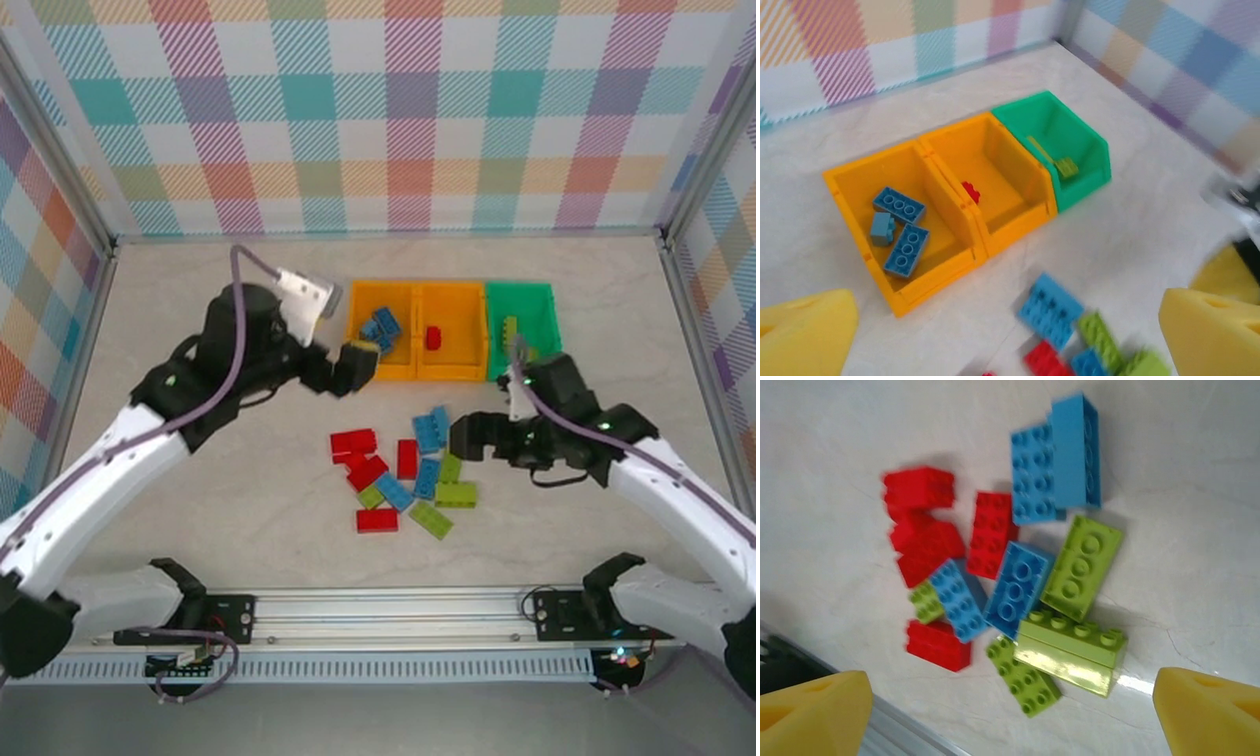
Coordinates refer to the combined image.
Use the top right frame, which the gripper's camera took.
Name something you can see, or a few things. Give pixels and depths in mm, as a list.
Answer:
- green bin (1084, 184): 457 mm

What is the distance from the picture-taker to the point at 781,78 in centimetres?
45.4

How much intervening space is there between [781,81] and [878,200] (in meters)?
0.25

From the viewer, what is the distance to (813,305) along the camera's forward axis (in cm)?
7.7

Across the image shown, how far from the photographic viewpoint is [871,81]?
1.821 feet

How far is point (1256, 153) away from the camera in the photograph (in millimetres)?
611

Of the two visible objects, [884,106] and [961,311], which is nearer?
[961,311]

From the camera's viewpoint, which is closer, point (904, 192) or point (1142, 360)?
point (1142, 360)

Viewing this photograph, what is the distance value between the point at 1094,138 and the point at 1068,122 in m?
0.05

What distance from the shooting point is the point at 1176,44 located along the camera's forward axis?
0.64 m

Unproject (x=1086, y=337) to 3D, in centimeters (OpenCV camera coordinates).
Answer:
(9.6, 17.4, 35.9)

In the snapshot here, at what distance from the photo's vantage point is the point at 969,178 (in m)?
0.48

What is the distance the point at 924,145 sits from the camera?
1.312 feet

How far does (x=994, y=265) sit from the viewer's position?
1.328 feet

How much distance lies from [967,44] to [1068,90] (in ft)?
0.77

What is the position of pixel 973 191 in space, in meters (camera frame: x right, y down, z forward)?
(-0.044, 0.004, 0.427)

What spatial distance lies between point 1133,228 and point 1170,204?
98 mm

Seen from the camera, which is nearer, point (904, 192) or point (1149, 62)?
point (904, 192)
